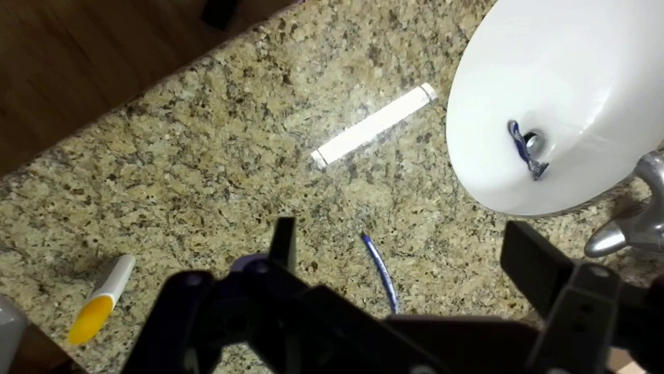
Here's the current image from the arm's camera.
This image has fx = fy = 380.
the white bottle camera distance ... 14.9 inches
the blue toothbrush camera distance ... 20.3 inches
the white bottle span across ... 1.0 inches
